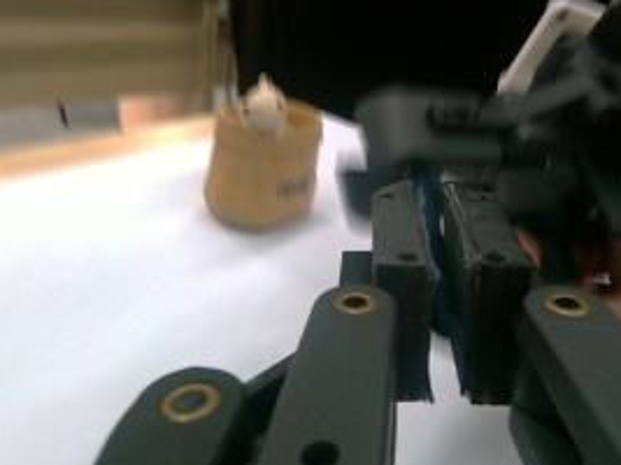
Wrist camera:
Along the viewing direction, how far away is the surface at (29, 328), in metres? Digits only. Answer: 0.268
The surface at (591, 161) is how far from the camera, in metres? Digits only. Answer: 0.148
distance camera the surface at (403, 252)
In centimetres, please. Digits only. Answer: 8.4
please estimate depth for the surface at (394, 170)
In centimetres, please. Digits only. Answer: 14.4
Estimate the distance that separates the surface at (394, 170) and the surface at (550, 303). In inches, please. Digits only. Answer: 3.1
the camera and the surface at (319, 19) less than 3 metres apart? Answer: yes
